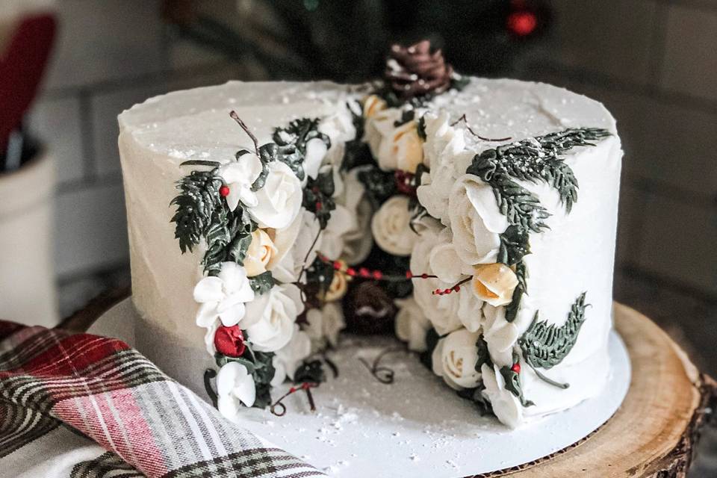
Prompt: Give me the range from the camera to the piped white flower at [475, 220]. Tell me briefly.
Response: The piped white flower at [475, 220] sits about 55.4 centimeters away.

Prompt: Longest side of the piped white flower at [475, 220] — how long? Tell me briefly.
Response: It's about 3.5 centimeters long.

